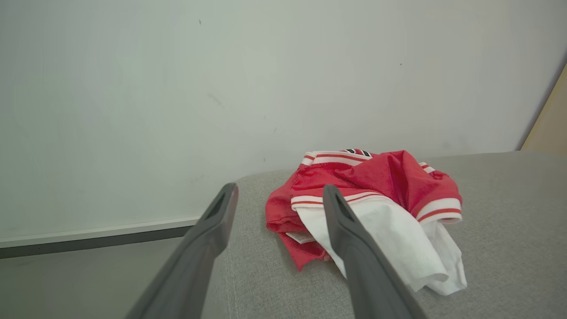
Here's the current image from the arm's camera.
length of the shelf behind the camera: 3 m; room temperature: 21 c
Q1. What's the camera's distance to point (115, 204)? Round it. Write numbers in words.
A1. Fifty-nine centimetres

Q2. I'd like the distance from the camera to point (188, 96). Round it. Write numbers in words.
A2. Fifty-two centimetres

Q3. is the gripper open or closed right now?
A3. the gripper is open, with a clear gap between its fingers.

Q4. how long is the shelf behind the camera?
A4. 3 m

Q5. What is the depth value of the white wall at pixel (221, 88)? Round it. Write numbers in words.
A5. Fifty-three centimetres

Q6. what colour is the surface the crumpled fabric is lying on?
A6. grey

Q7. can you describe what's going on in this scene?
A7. a crumpled red and white piece of fabric with striped trim is lying on a grey surface against a plain pale wall. two dark gripper fingers reach in from the bottom of the view, in front of the fabric.

